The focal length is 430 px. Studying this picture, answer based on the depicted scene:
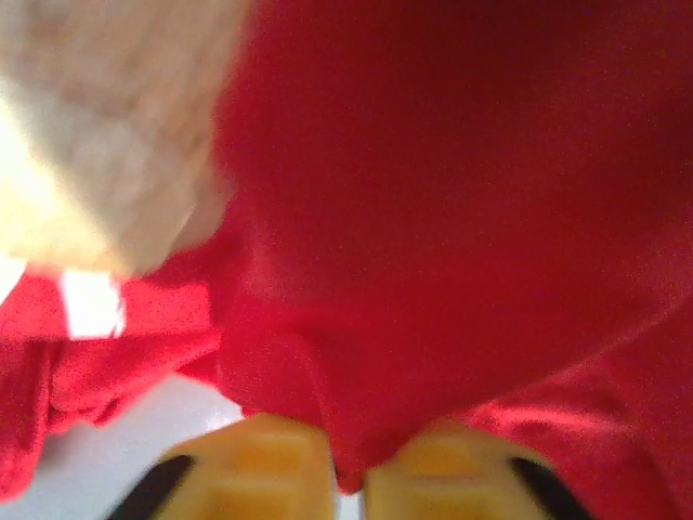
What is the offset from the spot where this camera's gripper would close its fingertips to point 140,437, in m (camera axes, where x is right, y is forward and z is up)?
(-0.086, 0.081, -0.040)

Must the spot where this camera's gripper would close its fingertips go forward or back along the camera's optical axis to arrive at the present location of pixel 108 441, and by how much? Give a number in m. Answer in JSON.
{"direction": "forward", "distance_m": 0.086}

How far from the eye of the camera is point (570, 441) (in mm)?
117

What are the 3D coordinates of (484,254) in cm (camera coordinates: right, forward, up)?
(2.8, 8.6, 0.1)

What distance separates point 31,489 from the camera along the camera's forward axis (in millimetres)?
192

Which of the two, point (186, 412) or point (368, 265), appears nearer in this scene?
point (368, 265)

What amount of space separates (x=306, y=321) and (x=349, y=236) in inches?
0.78

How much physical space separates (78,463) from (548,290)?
0.669ft

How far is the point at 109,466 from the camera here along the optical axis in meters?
0.180

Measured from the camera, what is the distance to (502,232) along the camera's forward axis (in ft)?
0.283

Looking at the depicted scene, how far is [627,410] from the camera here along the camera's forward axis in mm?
109

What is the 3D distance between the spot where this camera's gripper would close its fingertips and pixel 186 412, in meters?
0.102

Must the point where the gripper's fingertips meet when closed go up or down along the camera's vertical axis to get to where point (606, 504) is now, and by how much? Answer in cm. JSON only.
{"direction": "down", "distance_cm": 3.2}

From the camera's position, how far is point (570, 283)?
0.278 ft

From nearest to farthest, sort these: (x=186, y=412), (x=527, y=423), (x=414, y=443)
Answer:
(x=414, y=443) < (x=527, y=423) < (x=186, y=412)

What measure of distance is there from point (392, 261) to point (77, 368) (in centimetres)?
13.6

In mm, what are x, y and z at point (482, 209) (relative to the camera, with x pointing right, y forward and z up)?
(28, 86, 10)

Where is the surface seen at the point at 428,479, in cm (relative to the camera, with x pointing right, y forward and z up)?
(1.2, 5.9, -3.1)

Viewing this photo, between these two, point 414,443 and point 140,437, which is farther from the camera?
point 140,437

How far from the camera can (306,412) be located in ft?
0.259

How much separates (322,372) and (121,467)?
152mm

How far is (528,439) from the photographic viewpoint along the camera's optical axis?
11.9 centimetres

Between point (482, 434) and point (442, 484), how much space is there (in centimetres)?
1.6

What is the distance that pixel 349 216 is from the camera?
0.296ft

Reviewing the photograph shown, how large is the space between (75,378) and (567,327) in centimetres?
16.6

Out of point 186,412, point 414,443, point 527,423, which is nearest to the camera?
point 414,443

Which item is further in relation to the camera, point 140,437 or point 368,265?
point 140,437
